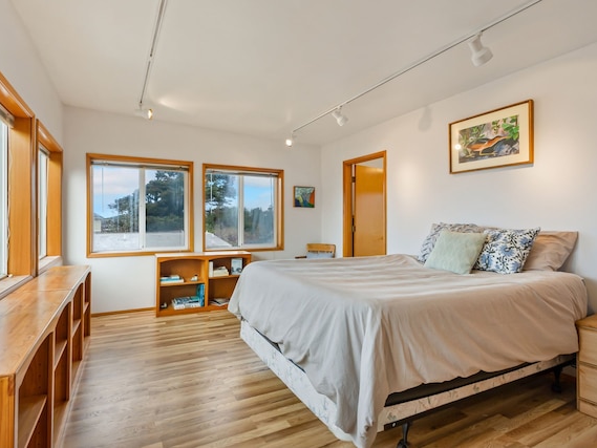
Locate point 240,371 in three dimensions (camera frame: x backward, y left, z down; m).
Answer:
(-2.48, 0.47, 1.19)

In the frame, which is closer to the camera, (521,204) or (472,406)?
(472,406)

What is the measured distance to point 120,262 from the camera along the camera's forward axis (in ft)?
12.6

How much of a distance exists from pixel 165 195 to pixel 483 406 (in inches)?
159

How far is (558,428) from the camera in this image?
1.90 metres

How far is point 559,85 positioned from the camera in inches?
101

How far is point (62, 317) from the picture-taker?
1989 millimetres

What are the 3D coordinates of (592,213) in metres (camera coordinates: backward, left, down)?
(-2.42, -2.19, -0.08)

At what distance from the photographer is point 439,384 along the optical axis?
166cm

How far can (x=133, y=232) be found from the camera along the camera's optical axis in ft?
13.2

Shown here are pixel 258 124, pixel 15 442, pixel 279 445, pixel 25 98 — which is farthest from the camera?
pixel 258 124

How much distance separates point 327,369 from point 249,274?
4.58ft

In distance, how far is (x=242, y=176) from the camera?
4780mm

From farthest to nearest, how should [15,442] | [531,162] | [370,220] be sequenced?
[370,220], [531,162], [15,442]

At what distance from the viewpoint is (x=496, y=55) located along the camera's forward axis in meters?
2.54

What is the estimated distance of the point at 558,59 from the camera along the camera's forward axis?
257 cm

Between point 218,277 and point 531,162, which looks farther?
point 218,277

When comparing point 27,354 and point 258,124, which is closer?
point 27,354

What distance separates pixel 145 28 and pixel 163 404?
2.56m

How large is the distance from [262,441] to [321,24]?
2.60 m

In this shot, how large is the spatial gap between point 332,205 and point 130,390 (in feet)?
12.5

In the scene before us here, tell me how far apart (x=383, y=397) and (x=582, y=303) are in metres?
1.85

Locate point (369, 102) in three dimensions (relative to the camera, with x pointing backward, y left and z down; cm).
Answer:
(-348, -79, -136)
